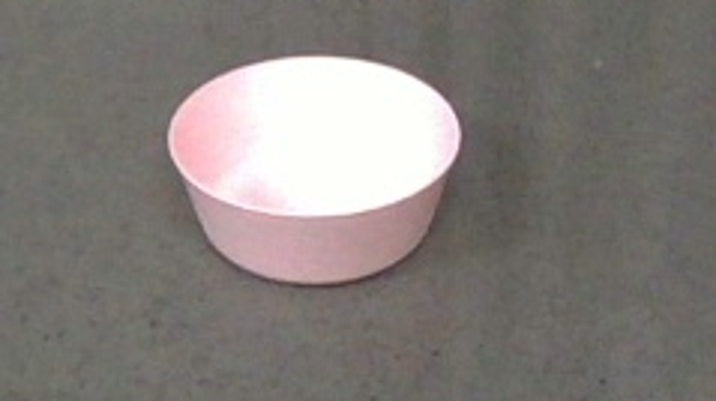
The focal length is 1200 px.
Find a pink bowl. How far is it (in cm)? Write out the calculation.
Pixel: (313, 157)
Endpoints: (178, 170), (447, 170)
Size in the image = 447 - 178 = 269 px
Physical size: about 11.1 cm
Depth = focal length * physical size / size in the image = 1200 * 11.1 / 269 = 49.5 cm
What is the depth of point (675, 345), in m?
0.453
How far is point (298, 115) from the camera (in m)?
0.549
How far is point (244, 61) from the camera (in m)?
0.642
